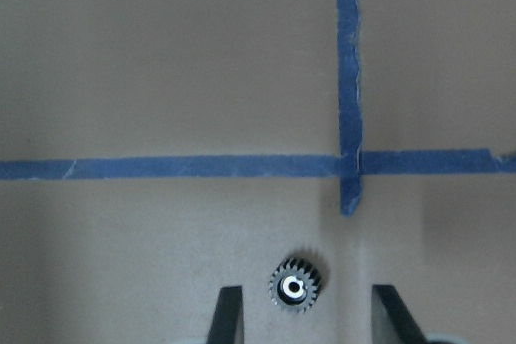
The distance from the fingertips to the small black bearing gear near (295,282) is 4.6 cm.
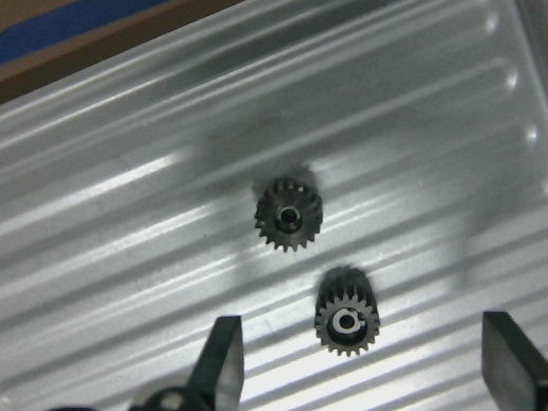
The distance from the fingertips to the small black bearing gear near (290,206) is 4.8 cm.
